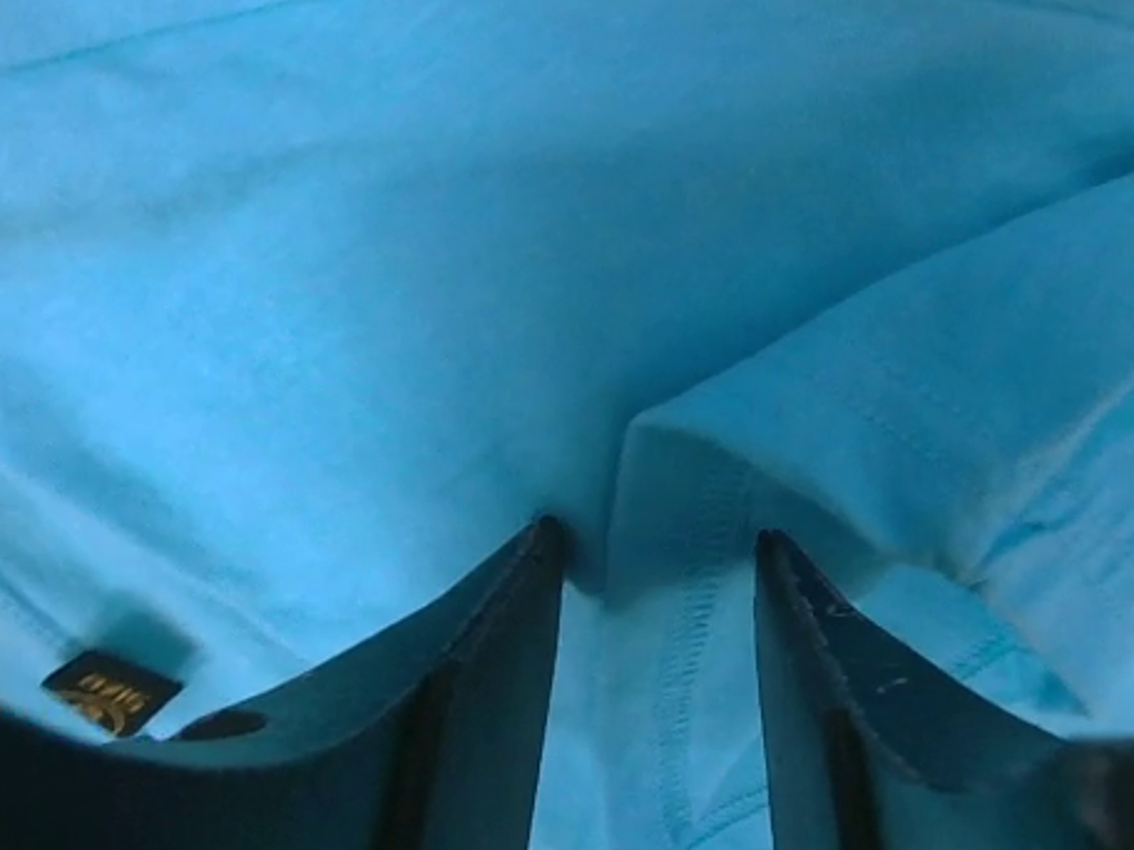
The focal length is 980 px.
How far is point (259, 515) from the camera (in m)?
0.145
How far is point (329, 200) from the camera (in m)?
0.121
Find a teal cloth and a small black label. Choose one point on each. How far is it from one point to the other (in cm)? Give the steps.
Teal cloth: pixel (983, 214), depth ≈ 12.6 cm
Small black label: pixel (110, 689), depth ≈ 15.4 cm
Offset in the image plane ≈ 14.8 cm
Depth offset = 15.4 - 12.6 = 2.8 cm
Total distance = sqrt(offset in the image plane^2 + depth offset^2) = sqrt(14.8^2 + 2.8^2) = 15.1 cm
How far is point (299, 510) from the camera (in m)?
0.145
